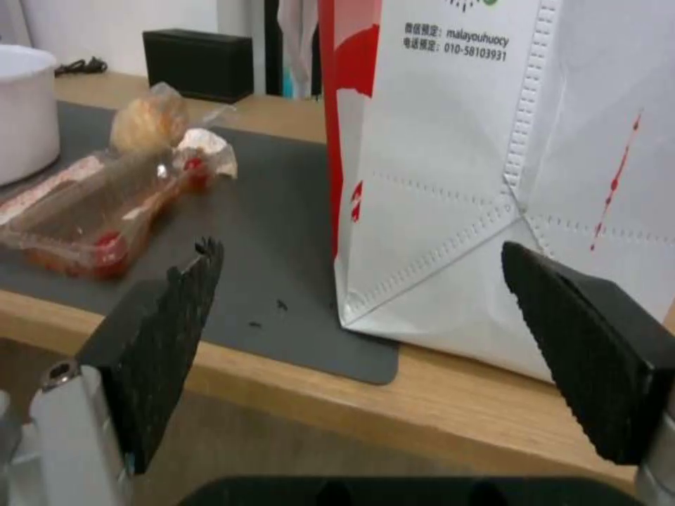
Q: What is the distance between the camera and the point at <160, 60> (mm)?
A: Estimated at 742 millimetres.
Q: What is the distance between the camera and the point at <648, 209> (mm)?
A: Estimated at 188 millimetres.
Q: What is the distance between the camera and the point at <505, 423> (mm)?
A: Estimated at 231 millimetres.
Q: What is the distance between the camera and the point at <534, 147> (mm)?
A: Estimated at 194 millimetres.
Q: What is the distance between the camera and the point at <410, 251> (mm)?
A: Estimated at 238 millimetres.
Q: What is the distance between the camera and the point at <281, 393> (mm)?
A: Estimated at 249 millimetres.
